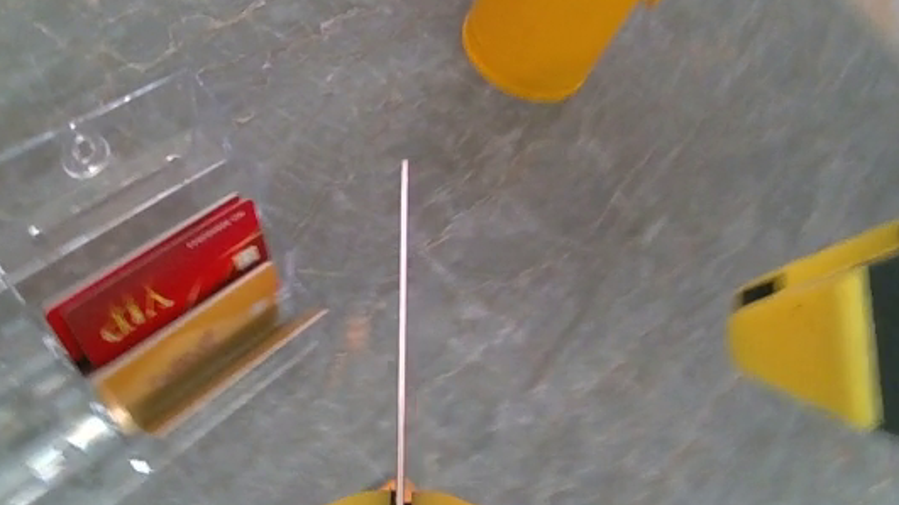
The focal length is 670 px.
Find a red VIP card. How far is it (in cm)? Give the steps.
Location: (124, 309)
Edges: (76, 340), (260, 225)
Span in pixels = sqrt((260 - 76)**2 + (340 - 225)**2) = 217 px
Actual span ~ 8.5 cm
Distance from the camera = focal length * actual span / span in pixels = 670 * 8.5 / 217 = 26.2 cm
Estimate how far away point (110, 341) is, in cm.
25.7
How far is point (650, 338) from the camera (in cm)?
38.1
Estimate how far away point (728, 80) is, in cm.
49.9
